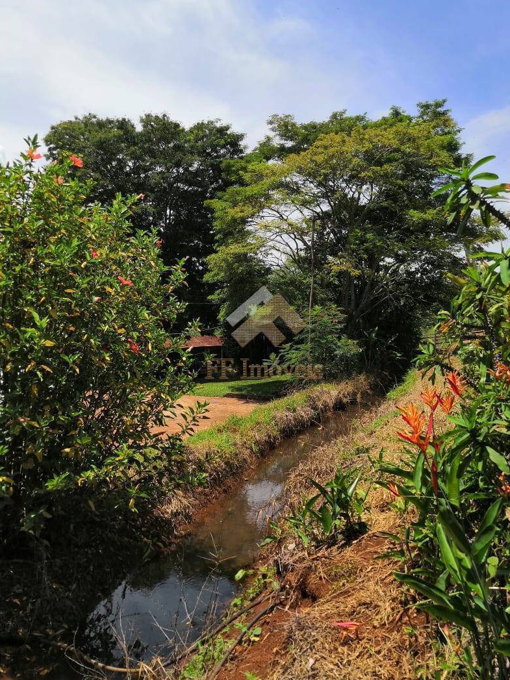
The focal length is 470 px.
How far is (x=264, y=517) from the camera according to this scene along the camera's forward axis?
5227mm

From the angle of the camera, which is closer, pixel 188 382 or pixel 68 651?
pixel 68 651

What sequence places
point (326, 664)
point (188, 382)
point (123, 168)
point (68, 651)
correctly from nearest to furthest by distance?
point (326, 664) < point (68, 651) < point (188, 382) < point (123, 168)

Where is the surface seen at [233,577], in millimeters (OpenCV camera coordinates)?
(-192, 2127, 4134)

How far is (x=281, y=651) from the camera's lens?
7.83ft

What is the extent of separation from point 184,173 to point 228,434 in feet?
43.5

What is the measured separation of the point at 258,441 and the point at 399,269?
9660mm

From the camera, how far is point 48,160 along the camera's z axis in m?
17.0

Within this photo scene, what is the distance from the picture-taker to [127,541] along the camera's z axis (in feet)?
14.1

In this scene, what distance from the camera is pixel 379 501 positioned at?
359 centimetres

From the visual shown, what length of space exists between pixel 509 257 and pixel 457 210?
389 millimetres

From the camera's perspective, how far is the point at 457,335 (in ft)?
6.58

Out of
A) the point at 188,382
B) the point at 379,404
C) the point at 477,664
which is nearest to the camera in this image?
the point at 477,664

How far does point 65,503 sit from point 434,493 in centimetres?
302

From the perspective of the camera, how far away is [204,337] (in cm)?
1794

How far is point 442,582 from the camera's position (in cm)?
150

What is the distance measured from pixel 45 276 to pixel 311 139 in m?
13.4

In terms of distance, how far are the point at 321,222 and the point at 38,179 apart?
468 inches

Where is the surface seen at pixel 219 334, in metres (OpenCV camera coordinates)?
(-1.36, -0.20, 17.73)

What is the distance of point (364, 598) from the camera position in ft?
8.04

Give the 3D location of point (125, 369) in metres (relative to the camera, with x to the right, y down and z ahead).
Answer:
(-1.09, 0.25, 3.92)

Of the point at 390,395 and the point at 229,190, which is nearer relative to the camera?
the point at 390,395

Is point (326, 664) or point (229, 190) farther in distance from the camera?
point (229, 190)
